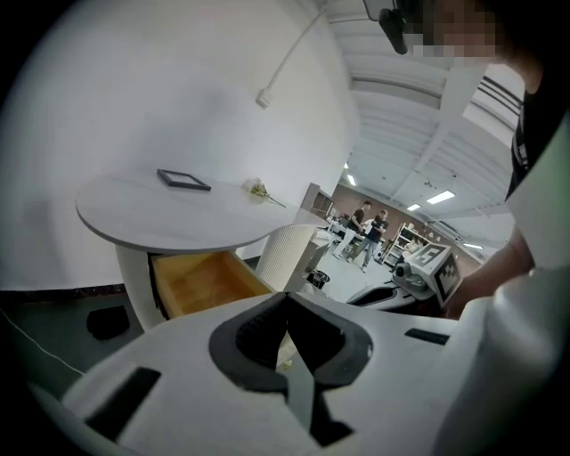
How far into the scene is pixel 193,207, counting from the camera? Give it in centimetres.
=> approx. 27.6 centimetres
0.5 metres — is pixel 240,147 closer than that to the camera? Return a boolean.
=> false
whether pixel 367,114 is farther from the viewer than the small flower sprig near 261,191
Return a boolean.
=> true
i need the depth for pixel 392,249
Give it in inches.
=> approx. 202.9 inches
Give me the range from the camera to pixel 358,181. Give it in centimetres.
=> approx. 506.2 centimetres
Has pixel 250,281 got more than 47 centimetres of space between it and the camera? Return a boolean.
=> false
